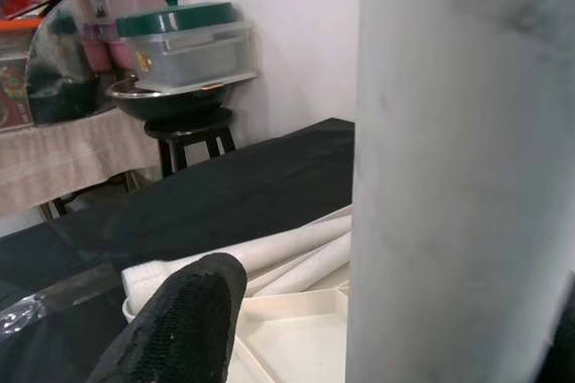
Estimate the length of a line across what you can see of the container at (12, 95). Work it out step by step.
Actual span ≈ 16.8 cm
Edge pixels: (9, 58), (16, 127)
Apparent span = sqrt((16 - 9)^2 + (127 - 58)^2) = 69 px
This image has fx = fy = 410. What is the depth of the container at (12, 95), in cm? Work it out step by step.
Depth = focal length * actual span / apparent span = 410 * 16.8 / 69 = 99.8 cm
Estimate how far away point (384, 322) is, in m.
0.063
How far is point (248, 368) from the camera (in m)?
0.345
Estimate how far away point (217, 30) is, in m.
0.984
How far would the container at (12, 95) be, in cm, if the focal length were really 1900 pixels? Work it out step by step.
Depth = focal length * actual span / apparent span = 1900 * 16.8 / 69 = 462.6 cm
